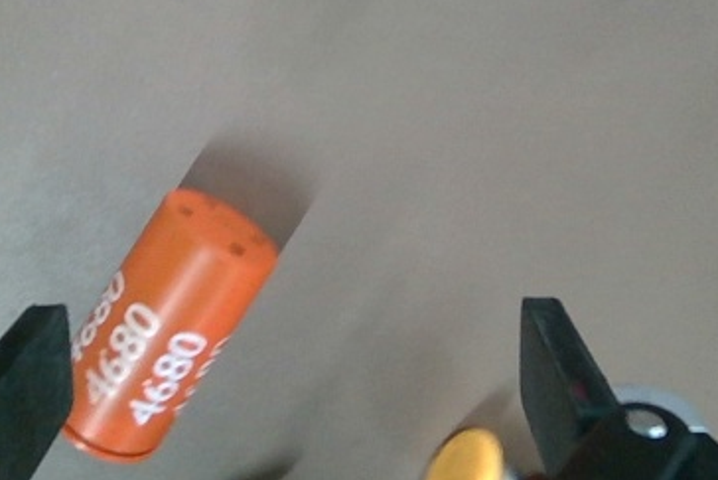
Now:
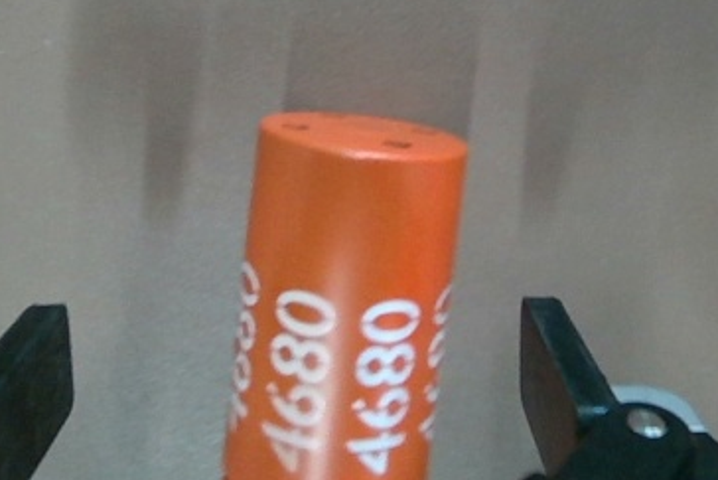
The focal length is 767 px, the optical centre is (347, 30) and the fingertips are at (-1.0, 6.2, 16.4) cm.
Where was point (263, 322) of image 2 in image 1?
[114, 313]
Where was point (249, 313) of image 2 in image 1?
[109, 303]
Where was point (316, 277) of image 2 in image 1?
[157, 302]
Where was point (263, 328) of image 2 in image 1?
[113, 316]
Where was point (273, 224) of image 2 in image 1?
[146, 258]
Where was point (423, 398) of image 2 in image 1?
[184, 392]
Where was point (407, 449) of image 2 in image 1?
[161, 416]
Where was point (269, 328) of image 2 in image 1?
[116, 318]
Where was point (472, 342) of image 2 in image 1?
[228, 368]
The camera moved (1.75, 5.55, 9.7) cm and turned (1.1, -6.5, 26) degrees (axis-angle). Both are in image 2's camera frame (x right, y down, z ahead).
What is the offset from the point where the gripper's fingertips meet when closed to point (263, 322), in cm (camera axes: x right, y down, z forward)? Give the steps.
Same point in image 1: (114, 313)
Lens distortion: small
Without the rotation = (114, 313) rotated by (-1.1, 6.5, -26) degrees = (350, 378)
Parallax in x = 350 − 263 = 87 px
Pixels from centre = 350 − 347 = 3 px
Depth = (focal length × move right − pixels from centre × move ahead) ÷ parallax = (767 × 1.75 − 3 × 9.7) ÷ 87 = (1342.25 − 29.1) ÷ 87 = 1313.15 ÷ 87 = 15.1 cm
Right of the camera = (x − centre x) × depth ÷ focal length = (263 − 347) × 15.1 ÷ 767 = -1.7 cm
Down from the camera = (y − centre y) × depth ÷ focal length = (322 − 30) × 15.1 ÷ 767 = 5.7 cm
Offset = (right, down, depth) − fingertips = (-1.7, 5.7, 15.1) − (-1.0, 6.2, 16.4) = (-0.7, -0.5, -1.3) cm
If I closed now, would that point be between the fingertips? yes
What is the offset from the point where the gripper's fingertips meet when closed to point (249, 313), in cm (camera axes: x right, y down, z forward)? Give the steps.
Same point in image 1: (109, 303)
Lens distortion: small
Without the rotation = (109, 303) rotated by (-1.1, 6.5, -26) degrees = (341, 371)
Parallax in x = 341 − 249 = 92 px
Pixels from centre = 341 − 347 = -6 px
Depth = (focal length × move right − pixels from centre × move ahead) ÷ parallax = (767 × 1.75 − (-6) × 9.7) ÷ 92 = (1342.25 − (-58.2)) ÷ 92 = 1400.45 ÷ 92 = 15.2 cm
Right of the camera = (x − centre x) × depth ÷ focal length = (249 − 347) × 15.2 ÷ 767 = -1.9 cm
Down from the camera = (y − centre y) × depth ÷ focal length = (313 − 30) × 15.2 ÷ 767 = 5.6 cm
Offset = (right, down, depth) − fingertips = (-1.9, 5.6, 15.2) − (-1.0, 6.2, 16.4) = (-0.9, -0.6, -1.2) cm
If I closed now, would that point be between the fingertips? yes
